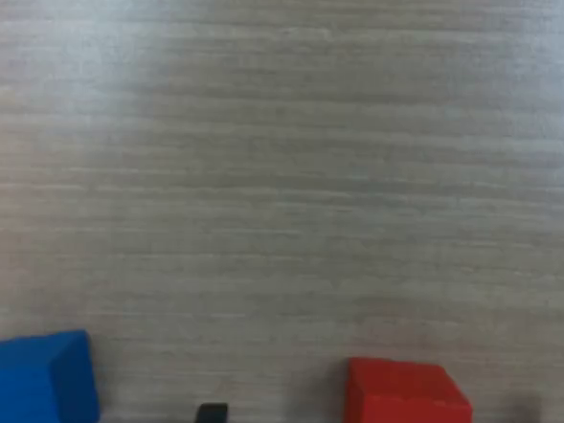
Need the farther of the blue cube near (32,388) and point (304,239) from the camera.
Point (304,239)
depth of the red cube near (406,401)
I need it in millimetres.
Approx. 133mm
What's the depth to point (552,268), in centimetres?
Approx. 15.7cm
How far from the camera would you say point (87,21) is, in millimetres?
Approx. 151mm
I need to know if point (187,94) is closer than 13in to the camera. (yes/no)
Yes
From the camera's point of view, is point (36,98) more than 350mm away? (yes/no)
No
